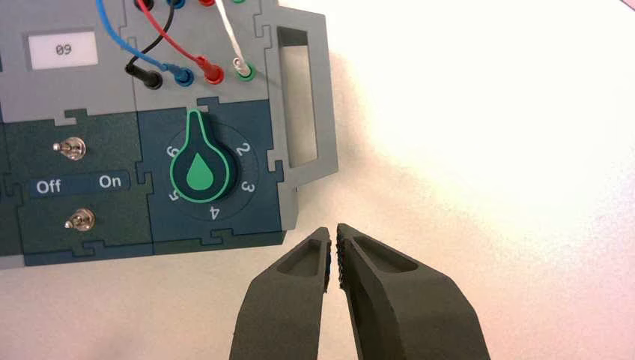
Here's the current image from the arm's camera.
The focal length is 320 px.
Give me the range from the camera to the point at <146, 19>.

Approximately 9.0in

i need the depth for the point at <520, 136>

Approximately 12.8in

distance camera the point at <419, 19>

Approximately 12.4in

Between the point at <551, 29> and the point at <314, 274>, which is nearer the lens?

The point at <314, 274>

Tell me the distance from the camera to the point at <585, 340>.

Approximately 13.5in

